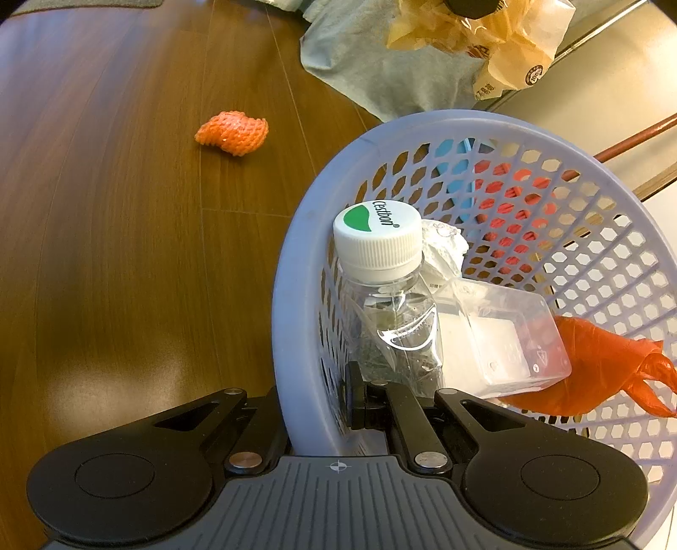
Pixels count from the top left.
Please tell me the depth of the spot at pixel (266, 321) as seen from the camera.
Answer:
roughly 27.1 centimetres
Please tell me the depth of the spot at pixel (398, 93) as seen from the camera.
Answer:
roughly 55.0 centimetres
Please tell me the depth of the spot at pixel (383, 270) as seen from the camera.
Answer:
roughly 9.4 centimetres
Please tell me the depth of the spot at pixel (232, 75) as seen from the camera.
Answer:
roughly 35.6 centimetres
Please tell me the depth of the spot at pixel (191, 237) as seen from the camera.
Answer:
roughly 25.4 centimetres
Please tell me the depth of the spot at pixel (273, 424) as seen from the camera.
Answer:
roughly 6.7 centimetres
